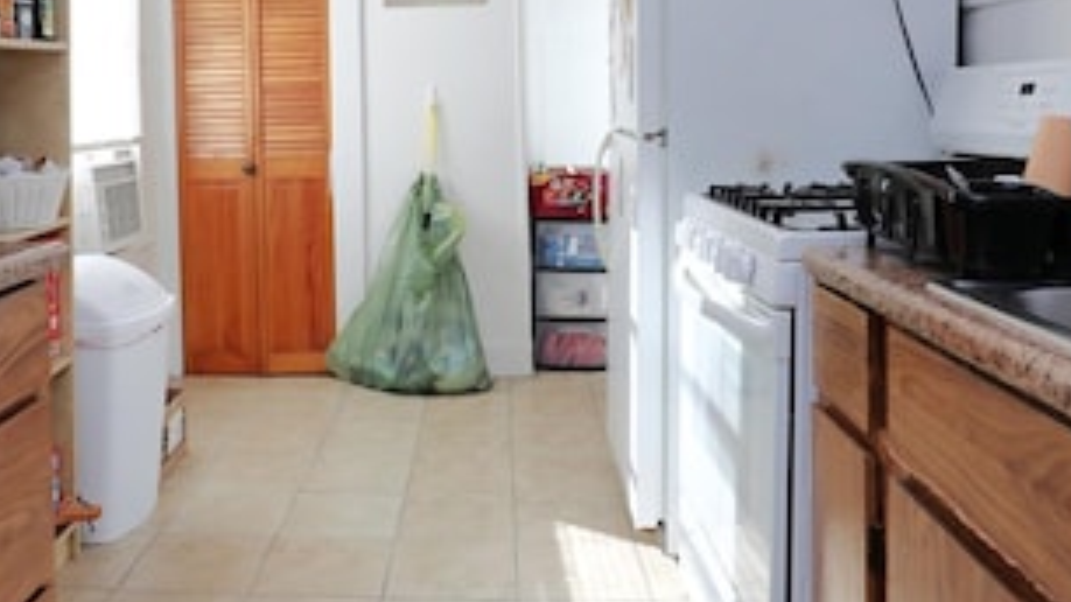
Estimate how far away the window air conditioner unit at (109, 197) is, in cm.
347.9
